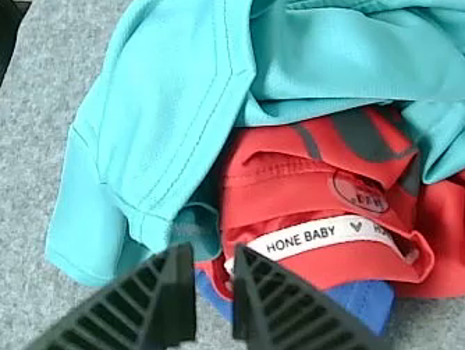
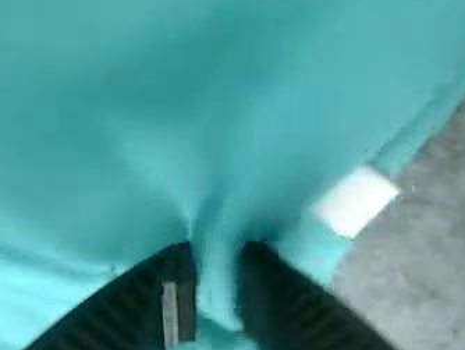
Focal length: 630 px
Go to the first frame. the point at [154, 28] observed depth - 25 centimetres
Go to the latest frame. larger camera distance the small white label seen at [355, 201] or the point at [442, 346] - the point at [442, 346]
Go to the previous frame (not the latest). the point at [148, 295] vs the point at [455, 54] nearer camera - the point at [148, 295]
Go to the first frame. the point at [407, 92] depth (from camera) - 25 centimetres
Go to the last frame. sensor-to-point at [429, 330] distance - 15 centimetres
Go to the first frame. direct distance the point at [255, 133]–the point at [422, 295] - 11 centimetres
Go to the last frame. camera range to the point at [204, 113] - 12 centimetres
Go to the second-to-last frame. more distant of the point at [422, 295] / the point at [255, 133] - the point at [422, 295]
